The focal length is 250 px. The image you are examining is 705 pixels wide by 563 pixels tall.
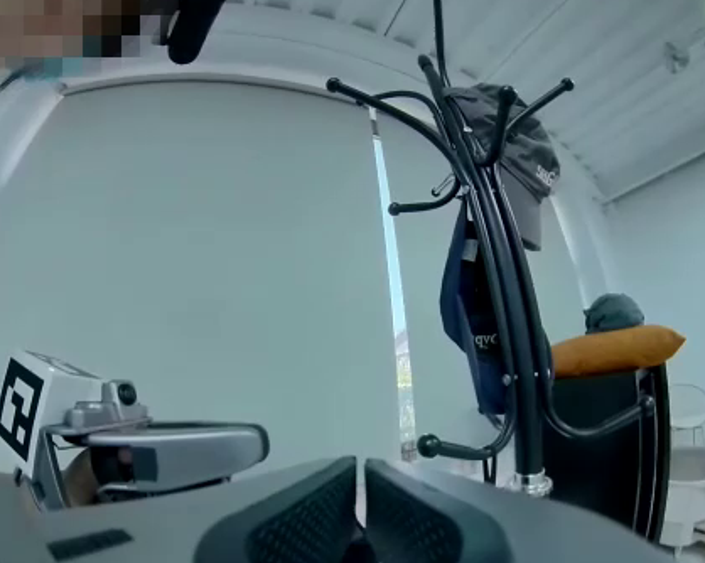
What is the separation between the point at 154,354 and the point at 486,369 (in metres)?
0.824

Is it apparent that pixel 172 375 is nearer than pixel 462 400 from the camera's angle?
Yes

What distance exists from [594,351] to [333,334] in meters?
0.844

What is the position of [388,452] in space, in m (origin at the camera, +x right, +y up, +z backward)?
(0.119, -0.570, -0.723)

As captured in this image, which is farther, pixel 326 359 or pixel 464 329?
pixel 326 359

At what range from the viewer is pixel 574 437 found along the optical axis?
0.585 feet

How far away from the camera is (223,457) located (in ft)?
0.387

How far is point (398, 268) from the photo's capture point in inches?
39.58

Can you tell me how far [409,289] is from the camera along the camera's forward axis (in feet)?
3.228

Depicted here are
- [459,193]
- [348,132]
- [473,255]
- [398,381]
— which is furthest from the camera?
[348,132]

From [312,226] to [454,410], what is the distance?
88.4 cm

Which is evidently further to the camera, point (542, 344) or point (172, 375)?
point (172, 375)

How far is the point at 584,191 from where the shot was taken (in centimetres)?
188.5

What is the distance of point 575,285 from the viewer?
1.597 m

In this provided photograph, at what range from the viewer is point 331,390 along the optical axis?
2.465 ft

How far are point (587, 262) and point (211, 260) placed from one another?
252.5 cm

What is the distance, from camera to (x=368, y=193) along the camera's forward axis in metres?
1.114

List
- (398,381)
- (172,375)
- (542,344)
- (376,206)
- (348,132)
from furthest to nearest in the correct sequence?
(348,132) > (376,206) > (398,381) > (172,375) > (542,344)

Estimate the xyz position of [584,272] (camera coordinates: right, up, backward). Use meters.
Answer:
(1.873, 0.168, -1.654)

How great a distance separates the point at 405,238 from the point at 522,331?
87.4 centimetres

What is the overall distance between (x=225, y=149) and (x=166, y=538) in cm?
120.7

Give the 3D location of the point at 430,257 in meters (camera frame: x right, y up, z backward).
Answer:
(0.337, 0.113, -1.090)

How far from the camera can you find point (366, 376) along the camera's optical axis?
0.804 metres
